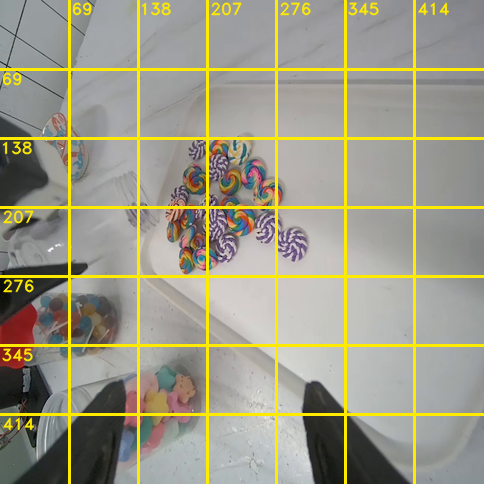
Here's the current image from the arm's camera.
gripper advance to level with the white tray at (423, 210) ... 11 cm.
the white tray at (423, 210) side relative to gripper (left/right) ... Right.
